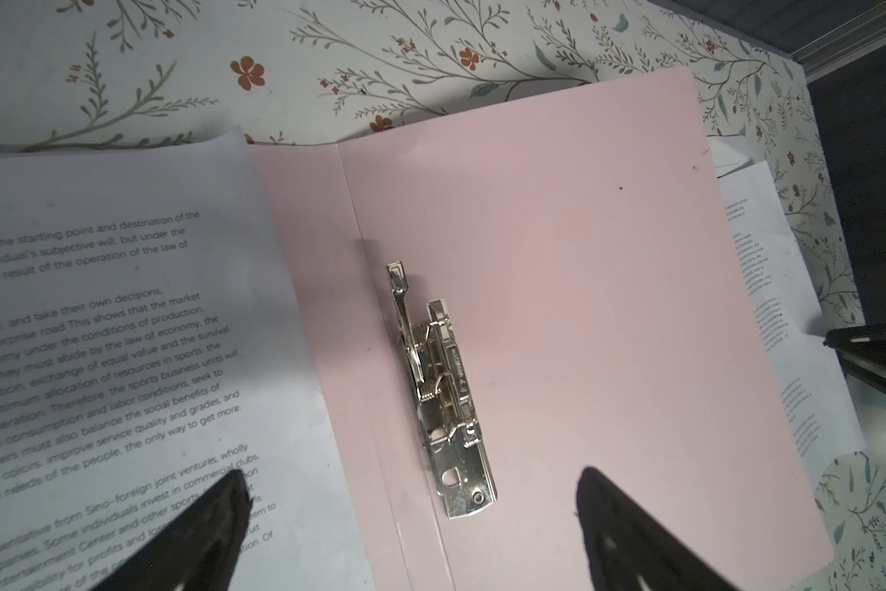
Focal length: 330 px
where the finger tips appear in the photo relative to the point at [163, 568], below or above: Above
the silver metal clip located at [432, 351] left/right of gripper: Right
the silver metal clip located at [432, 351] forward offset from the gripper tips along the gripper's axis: 8 cm
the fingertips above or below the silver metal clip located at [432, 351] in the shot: Below
